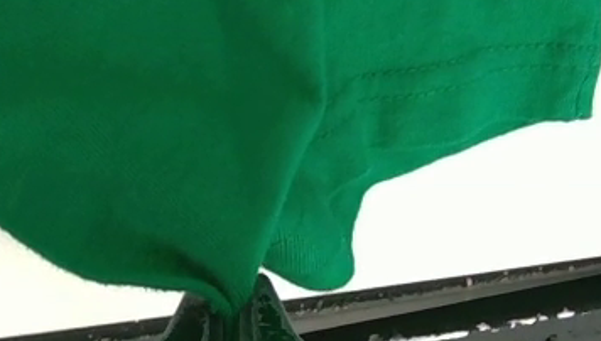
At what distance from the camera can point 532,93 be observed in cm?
18.7

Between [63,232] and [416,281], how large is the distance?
0.376ft

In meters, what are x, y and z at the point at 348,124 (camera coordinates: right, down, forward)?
(0.011, -0.011, 0.176)

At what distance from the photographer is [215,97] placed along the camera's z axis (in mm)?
160

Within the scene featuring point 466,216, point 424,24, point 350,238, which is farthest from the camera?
point 466,216

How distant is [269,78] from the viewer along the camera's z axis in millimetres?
159

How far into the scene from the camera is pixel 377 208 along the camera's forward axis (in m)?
0.209

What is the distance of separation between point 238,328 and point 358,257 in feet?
0.362

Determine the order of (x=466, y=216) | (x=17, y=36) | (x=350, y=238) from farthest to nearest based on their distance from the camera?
1. (x=466, y=216)
2. (x=350, y=238)
3. (x=17, y=36)

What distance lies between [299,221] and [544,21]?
0.076 m

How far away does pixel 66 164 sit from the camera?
0.511ft

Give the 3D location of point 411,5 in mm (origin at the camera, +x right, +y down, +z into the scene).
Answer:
(24, -37, 168)

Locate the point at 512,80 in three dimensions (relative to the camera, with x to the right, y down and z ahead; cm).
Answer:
(5.1, -2.2, 18.3)

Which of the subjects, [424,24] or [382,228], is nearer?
[424,24]

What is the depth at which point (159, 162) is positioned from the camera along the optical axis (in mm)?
158

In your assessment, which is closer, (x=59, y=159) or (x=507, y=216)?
(x=59, y=159)

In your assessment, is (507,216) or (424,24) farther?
(507,216)

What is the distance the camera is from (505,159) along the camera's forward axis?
21.6 cm

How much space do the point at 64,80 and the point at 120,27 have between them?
16 mm

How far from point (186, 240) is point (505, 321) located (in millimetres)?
141

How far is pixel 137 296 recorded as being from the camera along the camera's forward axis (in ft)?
0.641

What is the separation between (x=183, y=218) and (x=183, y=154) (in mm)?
14

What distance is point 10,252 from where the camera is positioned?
17.4 cm
